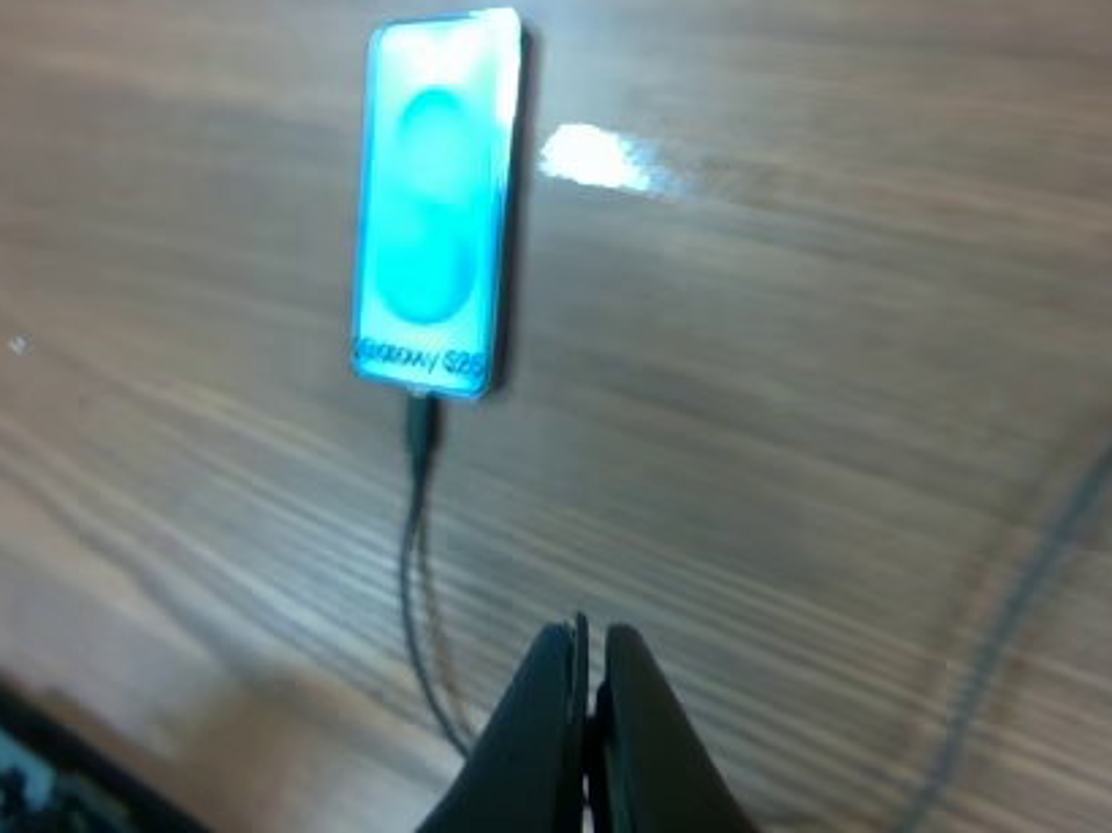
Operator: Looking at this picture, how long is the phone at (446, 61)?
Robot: ~14.5 cm
